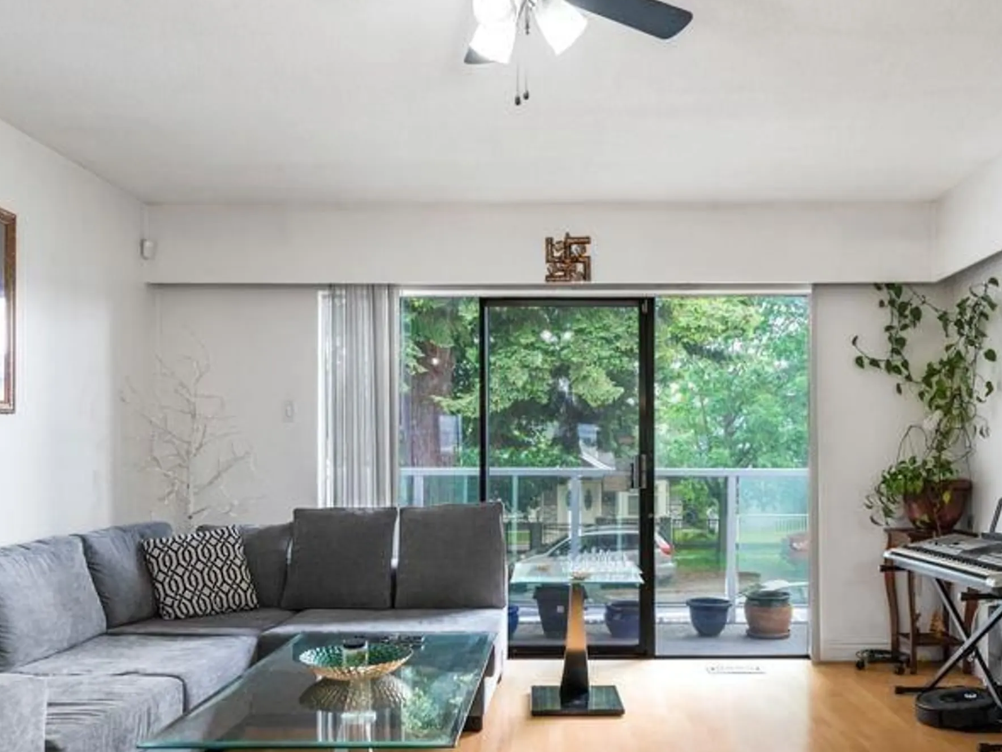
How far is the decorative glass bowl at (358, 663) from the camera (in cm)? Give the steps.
Edge pixels: (297, 657), (411, 657)
True span ≈ 34.4 cm
Span in the image = 411 − 297 = 114 px
Focal length ≈ 920 px
Distance = focal length × true span ÷ span in the image = 920 × 34.4 ÷ 114 = 277.6 cm
